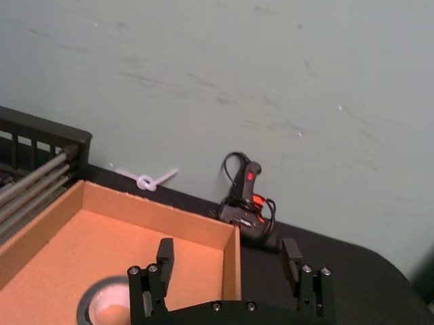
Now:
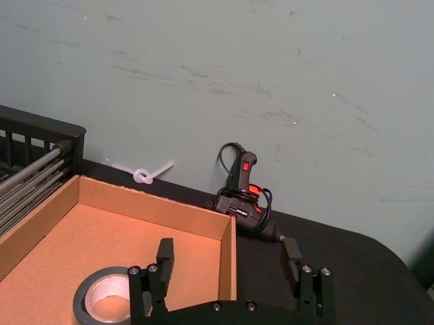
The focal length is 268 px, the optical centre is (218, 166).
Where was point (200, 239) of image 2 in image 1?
[203, 248]
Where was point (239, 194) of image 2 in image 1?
[242, 204]
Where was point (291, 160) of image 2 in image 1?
[295, 171]
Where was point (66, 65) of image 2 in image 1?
[74, 70]
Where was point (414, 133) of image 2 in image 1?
[418, 147]
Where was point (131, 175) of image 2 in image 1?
[135, 181]
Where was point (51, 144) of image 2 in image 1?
[57, 148]
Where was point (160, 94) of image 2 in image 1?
[167, 102]
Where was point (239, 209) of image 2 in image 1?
[242, 219]
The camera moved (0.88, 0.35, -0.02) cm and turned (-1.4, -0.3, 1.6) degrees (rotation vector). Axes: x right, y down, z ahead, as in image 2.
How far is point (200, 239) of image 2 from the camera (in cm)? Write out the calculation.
In image 1: (203, 248)
Lens distortion: small
Without the rotation = (203, 248) rotated by (1.4, 0.3, -1.6) degrees = (207, 241)
Disparity in x = 207 - 200 = 7 px, too small to triangulate
Depth by eye ~ 33.4 cm
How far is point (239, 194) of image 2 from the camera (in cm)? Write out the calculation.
In image 1: (242, 204)
Lens distortion: small
Without the rotation = (242, 204) rotated by (1.4, 0.3, -1.6) degrees = (244, 197)
Disparity in x = 244 - 239 = 5 px, too small to triangulate
Depth by eye ~ 35.6 cm
